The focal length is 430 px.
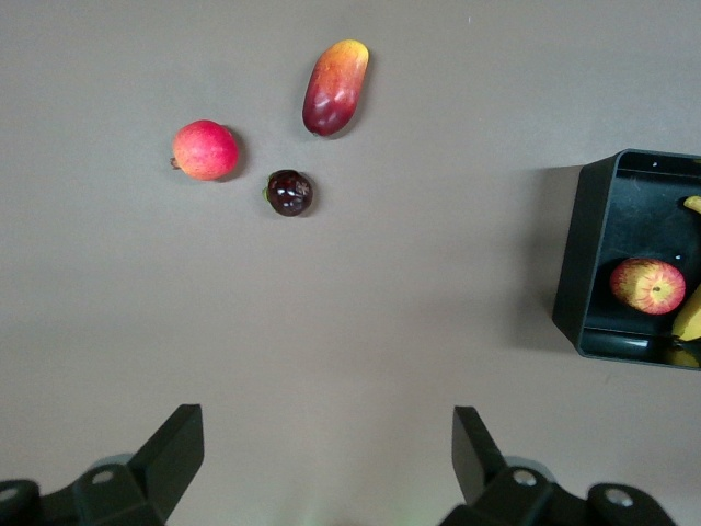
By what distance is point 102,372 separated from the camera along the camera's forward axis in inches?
25.89

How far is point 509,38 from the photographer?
1.763 ft

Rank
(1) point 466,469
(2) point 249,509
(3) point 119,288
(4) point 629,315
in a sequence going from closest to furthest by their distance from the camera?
(1) point 466,469
(4) point 629,315
(3) point 119,288
(2) point 249,509

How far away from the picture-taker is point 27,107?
0.589 metres

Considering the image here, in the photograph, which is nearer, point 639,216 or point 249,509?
point 639,216

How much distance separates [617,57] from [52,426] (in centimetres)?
98.7

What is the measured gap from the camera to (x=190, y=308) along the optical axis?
2.067 ft

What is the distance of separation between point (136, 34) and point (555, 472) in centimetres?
86.8

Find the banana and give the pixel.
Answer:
(690, 318)

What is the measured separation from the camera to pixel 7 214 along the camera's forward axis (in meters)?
0.618

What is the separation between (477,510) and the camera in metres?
0.087

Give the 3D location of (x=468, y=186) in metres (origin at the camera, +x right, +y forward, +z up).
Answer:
(0.155, 0.574, 0.109)

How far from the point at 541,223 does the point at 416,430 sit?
35.3 cm

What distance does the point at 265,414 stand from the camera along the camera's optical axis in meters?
0.653

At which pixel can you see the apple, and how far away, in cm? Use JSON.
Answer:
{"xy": [646, 286], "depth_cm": 51.6}

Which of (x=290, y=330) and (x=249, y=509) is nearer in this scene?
(x=290, y=330)

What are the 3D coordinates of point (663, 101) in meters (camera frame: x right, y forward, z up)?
(0.397, 0.541, 0.214)

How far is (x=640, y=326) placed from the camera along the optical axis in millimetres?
594

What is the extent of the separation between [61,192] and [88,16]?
240 mm
